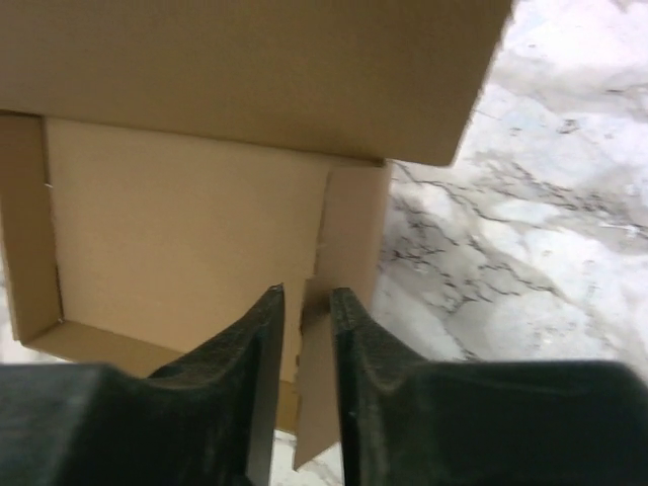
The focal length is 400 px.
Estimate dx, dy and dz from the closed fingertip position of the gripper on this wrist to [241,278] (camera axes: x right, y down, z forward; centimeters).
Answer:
(-3.8, 0.0, 6.4)

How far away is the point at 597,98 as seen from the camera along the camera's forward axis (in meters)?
0.193

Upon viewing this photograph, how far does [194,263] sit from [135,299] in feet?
0.146

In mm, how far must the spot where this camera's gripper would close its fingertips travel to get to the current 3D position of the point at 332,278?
11

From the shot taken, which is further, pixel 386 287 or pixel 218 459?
pixel 386 287

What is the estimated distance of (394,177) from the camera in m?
0.221

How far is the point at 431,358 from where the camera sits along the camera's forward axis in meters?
0.205

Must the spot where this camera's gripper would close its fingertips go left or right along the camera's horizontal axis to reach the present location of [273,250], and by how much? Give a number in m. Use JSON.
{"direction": "left", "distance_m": 0.020}

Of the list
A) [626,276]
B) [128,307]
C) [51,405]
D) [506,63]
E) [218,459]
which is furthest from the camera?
[128,307]

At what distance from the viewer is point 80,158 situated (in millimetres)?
213

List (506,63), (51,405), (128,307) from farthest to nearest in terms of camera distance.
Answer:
(128,307) → (506,63) → (51,405)

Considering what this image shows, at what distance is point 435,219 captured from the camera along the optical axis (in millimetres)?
211

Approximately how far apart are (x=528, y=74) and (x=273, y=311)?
0.597 ft

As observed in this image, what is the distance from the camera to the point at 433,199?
213 millimetres

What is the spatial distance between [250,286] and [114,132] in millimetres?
105

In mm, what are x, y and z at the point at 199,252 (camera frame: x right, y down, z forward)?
(-68, 4, 215)

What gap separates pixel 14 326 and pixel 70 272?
41mm

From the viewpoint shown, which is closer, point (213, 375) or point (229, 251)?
point (213, 375)

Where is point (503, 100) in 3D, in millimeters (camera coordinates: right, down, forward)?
(93, -75, 206)

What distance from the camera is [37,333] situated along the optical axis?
0.774ft

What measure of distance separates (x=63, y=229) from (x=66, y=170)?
0.036 metres

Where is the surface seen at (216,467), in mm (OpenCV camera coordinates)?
(-18, 37, 66)

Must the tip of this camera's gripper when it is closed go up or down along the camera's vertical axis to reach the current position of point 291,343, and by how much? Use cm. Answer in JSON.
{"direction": "down", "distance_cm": 3.2}

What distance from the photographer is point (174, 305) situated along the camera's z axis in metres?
0.222

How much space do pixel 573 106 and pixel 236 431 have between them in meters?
0.213

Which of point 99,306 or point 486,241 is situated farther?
point 99,306

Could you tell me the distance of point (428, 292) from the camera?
0.209m
